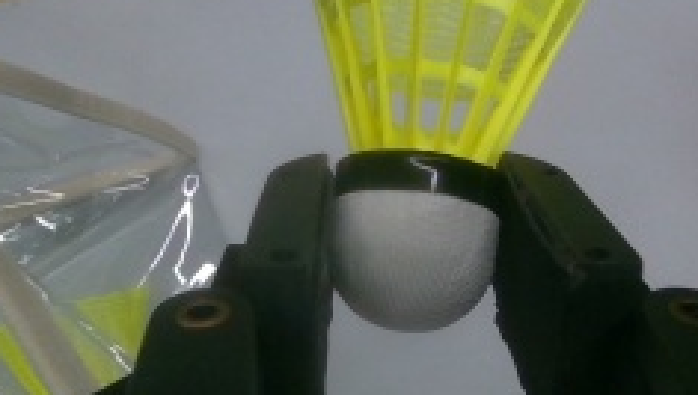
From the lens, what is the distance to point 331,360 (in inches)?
12.28

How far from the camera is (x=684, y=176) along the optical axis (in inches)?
15.64

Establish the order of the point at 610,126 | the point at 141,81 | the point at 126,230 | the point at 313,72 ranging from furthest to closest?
the point at 610,126, the point at 313,72, the point at 141,81, the point at 126,230

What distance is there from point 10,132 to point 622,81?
358 millimetres

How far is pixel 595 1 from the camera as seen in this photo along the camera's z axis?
0.433 metres

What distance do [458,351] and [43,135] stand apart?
22.8 centimetres

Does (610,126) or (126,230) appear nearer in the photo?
(126,230)

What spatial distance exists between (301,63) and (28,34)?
14.5cm

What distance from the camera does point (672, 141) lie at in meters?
0.405

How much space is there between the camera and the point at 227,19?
0.363 m

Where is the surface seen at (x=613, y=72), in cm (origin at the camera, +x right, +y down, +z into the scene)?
(17.2, -8.1, 41.4)

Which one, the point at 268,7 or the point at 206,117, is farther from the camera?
the point at 268,7

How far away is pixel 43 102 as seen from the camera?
219 mm

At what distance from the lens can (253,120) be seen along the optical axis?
346 mm

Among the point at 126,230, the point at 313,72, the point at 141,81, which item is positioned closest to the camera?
the point at 126,230

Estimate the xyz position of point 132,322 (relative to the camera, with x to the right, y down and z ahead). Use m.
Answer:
(-0.098, 0.056, 0.295)

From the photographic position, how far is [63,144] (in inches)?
11.97

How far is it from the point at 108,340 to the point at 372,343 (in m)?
0.123

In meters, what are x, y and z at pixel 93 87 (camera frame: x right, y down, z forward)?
(-0.132, -0.057, 0.332)

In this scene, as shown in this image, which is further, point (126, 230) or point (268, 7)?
point (268, 7)

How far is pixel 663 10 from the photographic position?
1.456 ft

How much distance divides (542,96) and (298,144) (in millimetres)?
157

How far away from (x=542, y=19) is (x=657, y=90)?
38.6 cm
